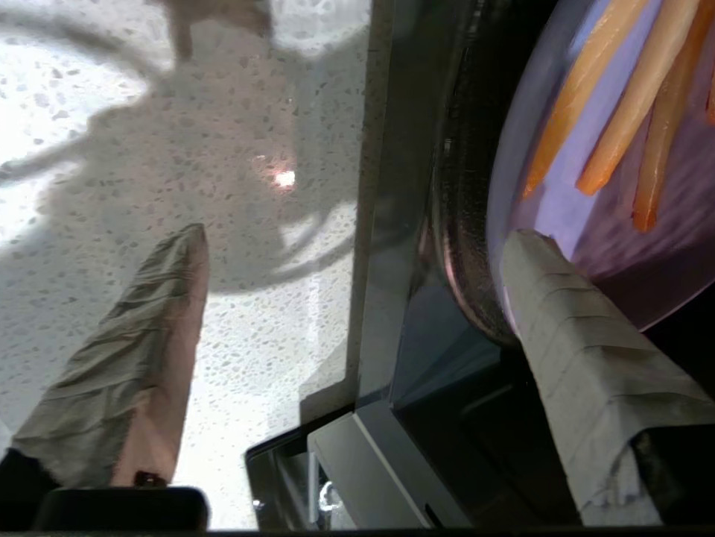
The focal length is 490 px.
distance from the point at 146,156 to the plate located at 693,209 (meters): 0.23
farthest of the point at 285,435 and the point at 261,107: point at 285,435
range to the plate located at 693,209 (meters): 0.23
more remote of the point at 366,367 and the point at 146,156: point at 366,367
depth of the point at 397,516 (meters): 0.24
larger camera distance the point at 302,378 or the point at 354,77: point at 302,378
